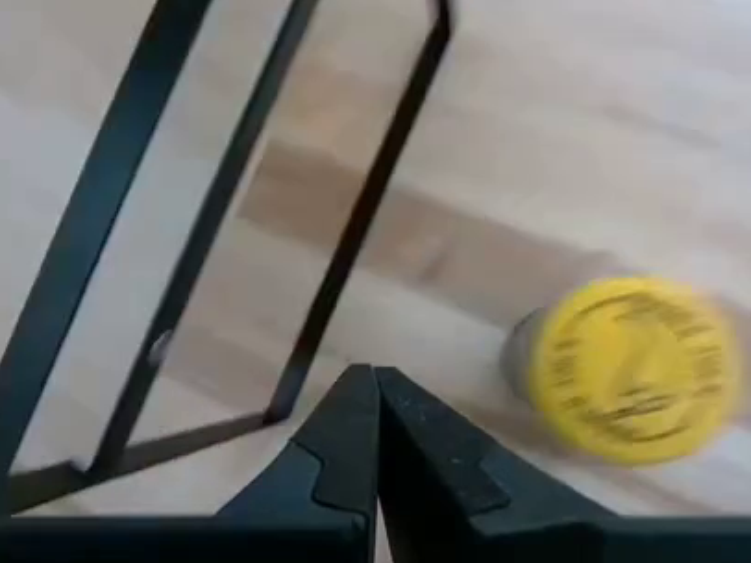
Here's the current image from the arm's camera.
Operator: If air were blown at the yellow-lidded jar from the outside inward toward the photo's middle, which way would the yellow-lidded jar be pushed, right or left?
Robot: left
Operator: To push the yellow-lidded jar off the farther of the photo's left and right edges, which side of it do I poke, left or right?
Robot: right
